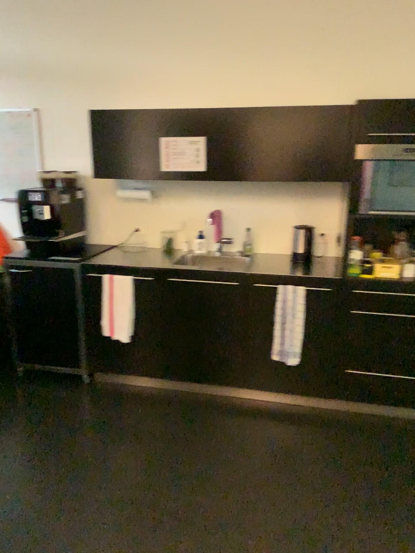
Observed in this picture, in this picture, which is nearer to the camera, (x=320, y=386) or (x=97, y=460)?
(x=97, y=460)

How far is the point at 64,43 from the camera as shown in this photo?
3.30m

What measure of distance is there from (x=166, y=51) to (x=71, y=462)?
105 inches

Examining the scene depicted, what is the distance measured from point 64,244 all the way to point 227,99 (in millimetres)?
1563

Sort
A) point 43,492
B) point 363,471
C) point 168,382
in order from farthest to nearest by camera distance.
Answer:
1. point 168,382
2. point 363,471
3. point 43,492

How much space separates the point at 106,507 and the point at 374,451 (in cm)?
146

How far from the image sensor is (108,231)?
11.8ft

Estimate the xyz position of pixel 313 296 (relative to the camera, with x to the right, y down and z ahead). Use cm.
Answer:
(64, 15, 276)

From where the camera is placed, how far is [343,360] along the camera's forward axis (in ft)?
9.26

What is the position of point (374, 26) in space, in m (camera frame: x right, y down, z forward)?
(1.05, -1.54, 2.89)

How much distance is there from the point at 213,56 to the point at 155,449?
8.33 feet

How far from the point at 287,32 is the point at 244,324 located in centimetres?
192

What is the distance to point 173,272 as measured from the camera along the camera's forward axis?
2.93 meters

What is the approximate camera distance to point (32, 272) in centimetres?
315

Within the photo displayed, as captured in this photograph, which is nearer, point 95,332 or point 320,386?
point 320,386

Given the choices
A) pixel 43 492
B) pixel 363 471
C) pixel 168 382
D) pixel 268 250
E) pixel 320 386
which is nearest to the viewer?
pixel 43 492

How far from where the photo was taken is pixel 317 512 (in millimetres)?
2107

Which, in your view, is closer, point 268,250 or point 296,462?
point 296,462

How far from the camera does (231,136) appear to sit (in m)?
2.89

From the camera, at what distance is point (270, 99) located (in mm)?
3109

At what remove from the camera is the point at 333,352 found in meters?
2.82

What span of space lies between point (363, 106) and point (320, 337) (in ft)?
4.46

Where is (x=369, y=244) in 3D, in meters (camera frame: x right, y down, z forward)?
(1.08, -0.17, 3.03)
